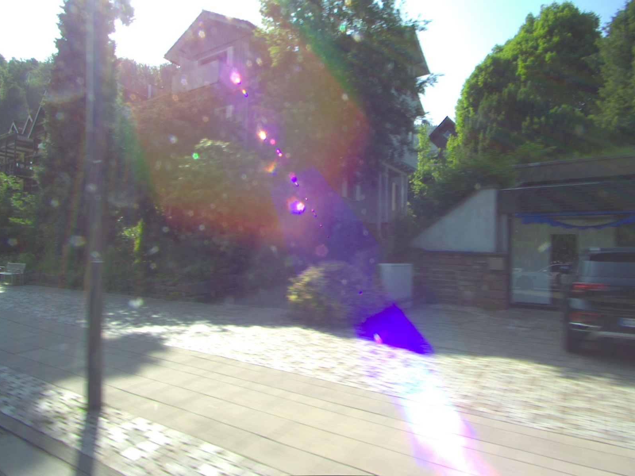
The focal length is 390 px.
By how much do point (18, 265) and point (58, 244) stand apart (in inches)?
91.0

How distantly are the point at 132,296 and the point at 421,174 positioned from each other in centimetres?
3527

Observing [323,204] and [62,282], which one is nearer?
[62,282]

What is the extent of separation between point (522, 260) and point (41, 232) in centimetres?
2005

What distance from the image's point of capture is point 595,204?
910 centimetres

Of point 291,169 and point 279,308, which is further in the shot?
point 291,169

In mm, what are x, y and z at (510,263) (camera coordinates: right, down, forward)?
(5164, 655, 10239)

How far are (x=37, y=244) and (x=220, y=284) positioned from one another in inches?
512

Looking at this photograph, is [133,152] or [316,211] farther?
[316,211]

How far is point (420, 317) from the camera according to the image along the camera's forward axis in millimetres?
8613

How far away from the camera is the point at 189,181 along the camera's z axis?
12.0 m

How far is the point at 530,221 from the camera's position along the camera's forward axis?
9.89 meters

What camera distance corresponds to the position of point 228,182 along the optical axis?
11.7 metres

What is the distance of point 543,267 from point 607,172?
3.66 m

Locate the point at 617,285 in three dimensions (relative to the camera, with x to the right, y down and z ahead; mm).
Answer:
(3910, 598, 4936)

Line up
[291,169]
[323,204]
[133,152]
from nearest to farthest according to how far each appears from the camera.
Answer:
[291,169]
[133,152]
[323,204]

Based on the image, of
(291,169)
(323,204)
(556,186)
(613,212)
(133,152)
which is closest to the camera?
(613,212)

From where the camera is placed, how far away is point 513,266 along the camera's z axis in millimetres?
10867

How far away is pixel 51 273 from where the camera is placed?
15108mm

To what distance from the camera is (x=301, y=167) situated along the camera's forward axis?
15.0 meters

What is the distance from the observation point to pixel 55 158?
20516 millimetres

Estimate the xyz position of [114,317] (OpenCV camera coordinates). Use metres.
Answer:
(-4.20, 1.59, 8.22)

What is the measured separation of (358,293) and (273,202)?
490cm
